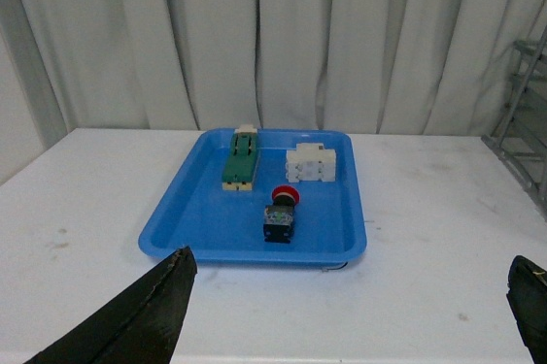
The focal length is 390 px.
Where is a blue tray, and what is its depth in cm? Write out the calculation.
Position in the image: (204, 217)
Opposite edges: (165, 194), (360, 200)
Size in pixels = √((360 - 165)² + (200 - 194)²) = 195 px
True size ≈ 25.9 cm
Depth = focal length · true size / size in pixels = 390 · 25.9 / 195 = 51.8 cm
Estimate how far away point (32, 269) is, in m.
0.44
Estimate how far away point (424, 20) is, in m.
0.62
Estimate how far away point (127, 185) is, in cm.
58.5
